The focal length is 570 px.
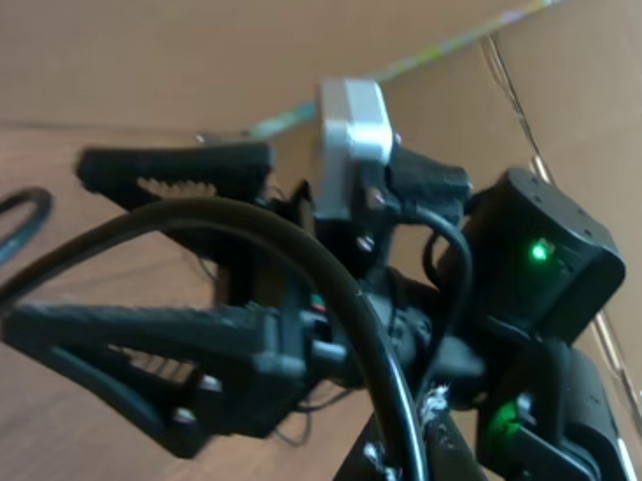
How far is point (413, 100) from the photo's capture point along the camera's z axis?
94.0cm

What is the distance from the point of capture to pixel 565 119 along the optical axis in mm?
852

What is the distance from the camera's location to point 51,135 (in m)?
0.646

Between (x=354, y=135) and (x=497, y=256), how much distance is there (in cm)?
9.4

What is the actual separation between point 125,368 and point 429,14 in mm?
647

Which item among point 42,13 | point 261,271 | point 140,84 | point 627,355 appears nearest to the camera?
point 261,271

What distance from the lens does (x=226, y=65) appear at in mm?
657

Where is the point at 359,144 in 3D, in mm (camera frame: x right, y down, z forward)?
(13, -32, 189)

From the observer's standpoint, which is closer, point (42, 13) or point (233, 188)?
point (233, 188)

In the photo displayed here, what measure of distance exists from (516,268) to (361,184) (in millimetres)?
89

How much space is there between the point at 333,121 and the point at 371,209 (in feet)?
0.105

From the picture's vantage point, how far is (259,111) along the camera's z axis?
2.908 ft

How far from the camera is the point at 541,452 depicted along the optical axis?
0.789ft

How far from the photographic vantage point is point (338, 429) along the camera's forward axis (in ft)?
2.999

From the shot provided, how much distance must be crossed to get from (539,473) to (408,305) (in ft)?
0.319

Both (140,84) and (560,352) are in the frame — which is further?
(140,84)

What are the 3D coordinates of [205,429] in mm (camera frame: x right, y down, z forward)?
(-39, 66, 207)

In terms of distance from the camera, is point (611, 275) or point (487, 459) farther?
point (487, 459)

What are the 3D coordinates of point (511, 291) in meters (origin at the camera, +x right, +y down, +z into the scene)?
(0.084, 0.023, 0.242)

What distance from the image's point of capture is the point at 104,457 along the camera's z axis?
554mm

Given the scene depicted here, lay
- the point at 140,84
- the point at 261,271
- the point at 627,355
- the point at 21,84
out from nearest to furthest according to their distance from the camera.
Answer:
1. the point at 261,271
2. the point at 21,84
3. the point at 140,84
4. the point at 627,355

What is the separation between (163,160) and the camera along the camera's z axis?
0.254 metres

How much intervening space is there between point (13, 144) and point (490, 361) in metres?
0.525
